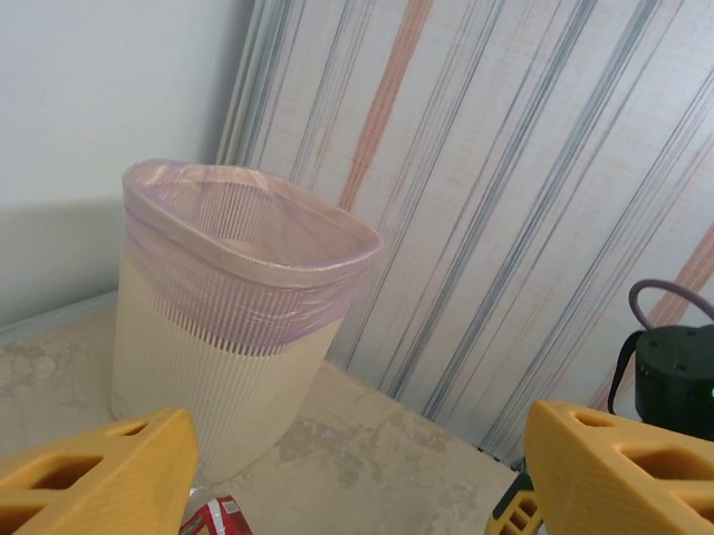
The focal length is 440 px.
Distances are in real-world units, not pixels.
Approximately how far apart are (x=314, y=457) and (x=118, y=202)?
53.6 cm

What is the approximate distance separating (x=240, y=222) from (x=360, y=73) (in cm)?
33.0

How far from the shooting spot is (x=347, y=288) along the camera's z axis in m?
0.46

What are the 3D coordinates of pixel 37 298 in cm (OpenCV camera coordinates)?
(-50.7, 5.4, 69.2)

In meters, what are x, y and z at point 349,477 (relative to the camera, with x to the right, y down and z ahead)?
(-0.004, 0.281, 0.571)

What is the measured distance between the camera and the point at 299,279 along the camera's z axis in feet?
1.24

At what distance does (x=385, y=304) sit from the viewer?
797 mm

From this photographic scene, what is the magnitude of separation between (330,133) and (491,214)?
310 millimetres

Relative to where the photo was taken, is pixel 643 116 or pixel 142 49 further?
pixel 142 49

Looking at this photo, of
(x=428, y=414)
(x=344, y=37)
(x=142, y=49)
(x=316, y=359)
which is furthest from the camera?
(x=428, y=414)

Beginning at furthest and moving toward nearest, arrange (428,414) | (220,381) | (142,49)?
(428,414) → (142,49) → (220,381)

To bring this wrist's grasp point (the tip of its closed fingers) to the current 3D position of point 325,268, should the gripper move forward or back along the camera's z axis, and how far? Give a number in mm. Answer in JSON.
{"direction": "forward", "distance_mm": 301}

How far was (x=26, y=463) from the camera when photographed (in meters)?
0.07

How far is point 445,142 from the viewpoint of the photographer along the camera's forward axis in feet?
2.28

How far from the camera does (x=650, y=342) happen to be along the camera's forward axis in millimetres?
305

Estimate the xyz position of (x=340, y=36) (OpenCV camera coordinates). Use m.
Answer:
(-0.020, -0.381, 0.721)

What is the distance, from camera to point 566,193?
646 millimetres

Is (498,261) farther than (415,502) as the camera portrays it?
Yes

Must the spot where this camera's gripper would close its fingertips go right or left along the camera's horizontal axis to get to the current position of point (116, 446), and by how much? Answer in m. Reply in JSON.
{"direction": "left", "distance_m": 0.041}

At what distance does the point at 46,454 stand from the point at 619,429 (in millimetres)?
97

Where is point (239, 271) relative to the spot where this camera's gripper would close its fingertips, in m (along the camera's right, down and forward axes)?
(-0.095, -0.029, 0.268)

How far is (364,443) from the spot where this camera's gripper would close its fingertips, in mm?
590

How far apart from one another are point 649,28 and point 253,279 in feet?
2.00

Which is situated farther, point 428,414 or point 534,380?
point 428,414

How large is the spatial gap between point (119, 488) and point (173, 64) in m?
0.78

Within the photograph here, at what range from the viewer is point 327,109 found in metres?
0.76

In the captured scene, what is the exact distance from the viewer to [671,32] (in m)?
0.56
